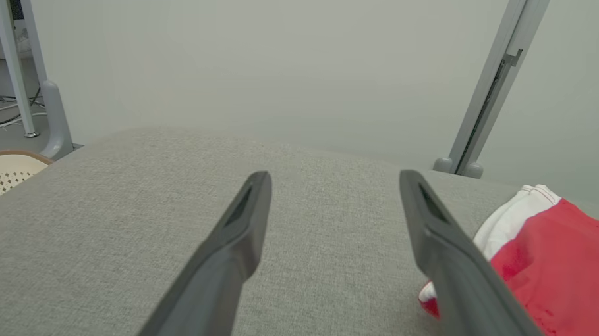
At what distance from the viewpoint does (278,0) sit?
0.626 metres

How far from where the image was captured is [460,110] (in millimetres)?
660

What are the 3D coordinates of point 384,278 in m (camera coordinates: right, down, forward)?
(0.064, 0.084, 0.240)

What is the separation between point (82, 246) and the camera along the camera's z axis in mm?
257

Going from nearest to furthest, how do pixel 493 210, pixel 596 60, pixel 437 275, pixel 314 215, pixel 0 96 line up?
pixel 437 275 → pixel 314 215 → pixel 493 210 → pixel 596 60 → pixel 0 96

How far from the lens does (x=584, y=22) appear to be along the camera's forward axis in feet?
1.712

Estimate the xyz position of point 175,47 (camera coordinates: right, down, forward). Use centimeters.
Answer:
(-26.3, -26.0, 71.7)

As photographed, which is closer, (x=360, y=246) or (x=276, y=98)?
(x=360, y=246)

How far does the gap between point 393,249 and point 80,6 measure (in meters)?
0.807

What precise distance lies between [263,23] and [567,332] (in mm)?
663

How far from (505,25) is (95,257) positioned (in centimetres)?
70.9

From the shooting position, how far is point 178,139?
1.364 feet

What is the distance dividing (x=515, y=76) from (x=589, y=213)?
0.357m

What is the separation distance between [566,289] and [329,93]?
562 millimetres

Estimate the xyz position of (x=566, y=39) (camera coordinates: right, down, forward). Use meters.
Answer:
(0.514, -0.249, 0.544)

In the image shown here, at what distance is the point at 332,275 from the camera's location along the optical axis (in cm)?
24.1

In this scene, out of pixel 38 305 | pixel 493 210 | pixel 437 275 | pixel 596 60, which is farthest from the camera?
pixel 596 60

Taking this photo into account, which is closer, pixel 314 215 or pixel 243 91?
pixel 314 215

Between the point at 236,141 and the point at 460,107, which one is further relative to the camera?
the point at 460,107

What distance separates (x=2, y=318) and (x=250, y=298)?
0.475 ft

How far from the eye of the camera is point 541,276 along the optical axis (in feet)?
0.752

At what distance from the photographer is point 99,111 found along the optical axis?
0.844 metres

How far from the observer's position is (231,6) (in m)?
0.650
